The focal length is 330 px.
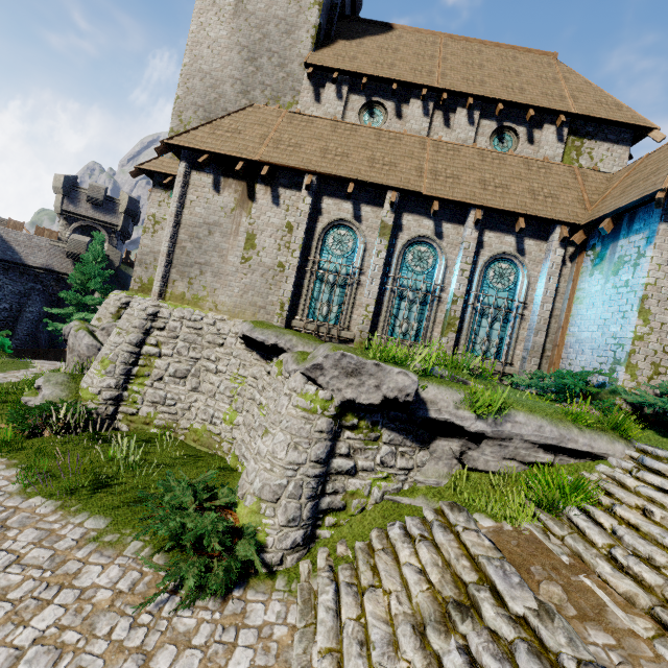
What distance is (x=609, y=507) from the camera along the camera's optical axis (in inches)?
237

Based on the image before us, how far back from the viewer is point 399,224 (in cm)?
1224

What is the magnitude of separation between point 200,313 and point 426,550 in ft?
33.6

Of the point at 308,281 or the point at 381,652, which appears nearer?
the point at 381,652

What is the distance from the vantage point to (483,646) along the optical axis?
13.0 feet

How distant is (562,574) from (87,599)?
23.3 ft

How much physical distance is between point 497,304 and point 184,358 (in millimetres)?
11453

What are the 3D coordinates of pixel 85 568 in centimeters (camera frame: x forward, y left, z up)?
(551, 411, -387)

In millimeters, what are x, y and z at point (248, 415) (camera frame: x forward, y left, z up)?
(10391, 2646, -2549)

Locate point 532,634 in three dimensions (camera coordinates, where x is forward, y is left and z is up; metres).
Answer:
(4.02, -2.40, -3.61)

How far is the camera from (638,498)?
6020mm

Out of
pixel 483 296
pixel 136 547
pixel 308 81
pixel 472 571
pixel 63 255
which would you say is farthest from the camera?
pixel 63 255

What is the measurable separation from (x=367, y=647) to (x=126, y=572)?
4087 mm

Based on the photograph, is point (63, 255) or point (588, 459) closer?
point (588, 459)

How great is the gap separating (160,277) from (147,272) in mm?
4075

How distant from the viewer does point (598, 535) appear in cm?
546

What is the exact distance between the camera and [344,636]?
4.60 m

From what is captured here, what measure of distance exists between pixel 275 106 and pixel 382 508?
51.1ft

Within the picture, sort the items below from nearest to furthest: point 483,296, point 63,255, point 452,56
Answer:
point 483,296, point 452,56, point 63,255

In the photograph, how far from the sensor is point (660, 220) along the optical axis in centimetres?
902

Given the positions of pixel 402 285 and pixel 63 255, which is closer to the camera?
pixel 402 285

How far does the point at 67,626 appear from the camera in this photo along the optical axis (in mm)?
4602

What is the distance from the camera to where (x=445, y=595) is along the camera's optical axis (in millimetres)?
4766
